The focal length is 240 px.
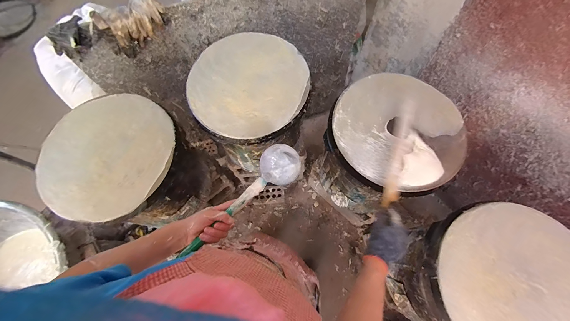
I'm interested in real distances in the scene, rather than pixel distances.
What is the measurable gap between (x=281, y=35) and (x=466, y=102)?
0.809 metres

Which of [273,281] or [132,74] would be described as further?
[132,74]

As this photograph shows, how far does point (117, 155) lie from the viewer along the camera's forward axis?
68.9 cm

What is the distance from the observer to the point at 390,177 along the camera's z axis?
62.3 centimetres

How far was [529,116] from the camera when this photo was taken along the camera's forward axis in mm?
802

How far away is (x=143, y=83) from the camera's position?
43.01 inches

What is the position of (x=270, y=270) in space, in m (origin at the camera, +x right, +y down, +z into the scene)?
(-0.022, 0.166, 0.368)

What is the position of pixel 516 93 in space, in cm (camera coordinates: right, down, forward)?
(76.3, -22.0, 80.1)

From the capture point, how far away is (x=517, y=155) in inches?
36.14

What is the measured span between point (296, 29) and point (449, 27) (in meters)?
0.578

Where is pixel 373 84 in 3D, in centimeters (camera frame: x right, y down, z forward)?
(27.5, -23.5, 75.4)

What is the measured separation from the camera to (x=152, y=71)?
1049 mm

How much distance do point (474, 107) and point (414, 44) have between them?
1.152 feet

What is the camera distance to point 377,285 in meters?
0.467

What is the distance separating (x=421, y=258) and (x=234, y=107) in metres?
0.720

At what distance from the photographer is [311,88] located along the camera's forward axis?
0.776m

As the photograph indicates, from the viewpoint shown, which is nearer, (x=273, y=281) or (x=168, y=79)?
(x=273, y=281)

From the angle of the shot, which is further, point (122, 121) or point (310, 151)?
point (310, 151)

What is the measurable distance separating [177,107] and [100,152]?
24.89 inches

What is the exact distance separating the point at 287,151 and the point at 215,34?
0.692m

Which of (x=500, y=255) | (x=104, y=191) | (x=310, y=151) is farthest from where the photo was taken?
(x=310, y=151)

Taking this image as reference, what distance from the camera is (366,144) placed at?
689mm

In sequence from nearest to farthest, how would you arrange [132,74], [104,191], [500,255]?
[500,255], [104,191], [132,74]
